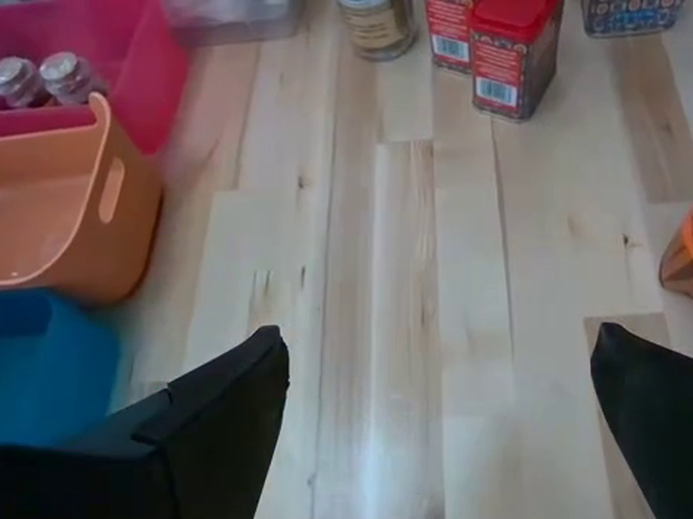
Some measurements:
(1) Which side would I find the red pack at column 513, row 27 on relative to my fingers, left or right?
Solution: Horizontally, the red pack at column 513, row 27 is offset from the gripper to the right.
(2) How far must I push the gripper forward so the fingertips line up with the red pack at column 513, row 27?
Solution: The axial distance from the jaws to the red pack at column 513, row 27 is 22.1 cm.
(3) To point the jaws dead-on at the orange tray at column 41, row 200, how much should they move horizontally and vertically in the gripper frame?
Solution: To center the orange tray at column 41, row 200 on the tool axis, the gripper moves 31.3 cm to the left and 2.7 cm down.
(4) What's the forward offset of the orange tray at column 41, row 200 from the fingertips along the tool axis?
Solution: To be level with the orange tray at column 41, row 200, the gripper must still advance 29.9 cm.
